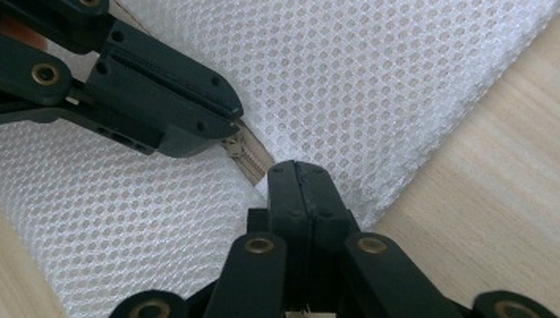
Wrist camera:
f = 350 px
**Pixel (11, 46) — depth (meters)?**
Around 0.068 meters

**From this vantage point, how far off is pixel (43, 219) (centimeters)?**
Around 12.5 centimeters

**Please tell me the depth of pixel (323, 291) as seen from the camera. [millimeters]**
Around 73 millimeters

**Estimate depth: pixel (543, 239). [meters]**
Around 0.101 meters

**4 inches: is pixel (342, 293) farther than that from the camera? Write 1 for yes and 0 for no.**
0

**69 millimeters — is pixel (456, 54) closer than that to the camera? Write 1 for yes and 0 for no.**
0

